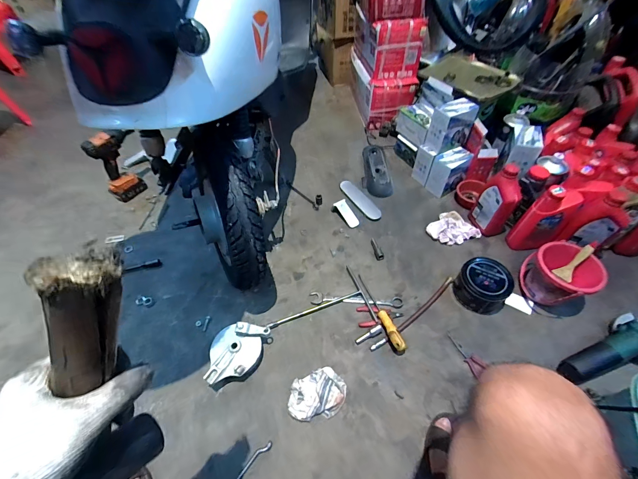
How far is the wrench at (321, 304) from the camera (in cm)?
82.0
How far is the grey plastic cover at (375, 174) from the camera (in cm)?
118.2
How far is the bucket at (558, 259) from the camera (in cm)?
78.4
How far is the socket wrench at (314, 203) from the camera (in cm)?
111.3
